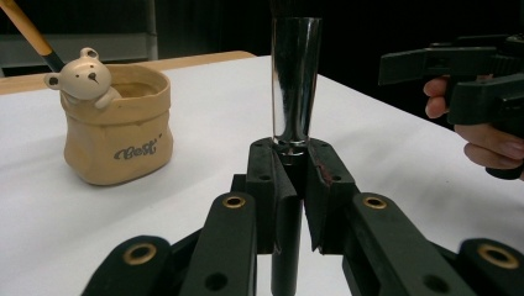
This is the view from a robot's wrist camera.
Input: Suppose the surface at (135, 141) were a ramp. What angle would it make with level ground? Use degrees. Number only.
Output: 87
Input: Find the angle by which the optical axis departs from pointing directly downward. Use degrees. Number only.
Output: 55
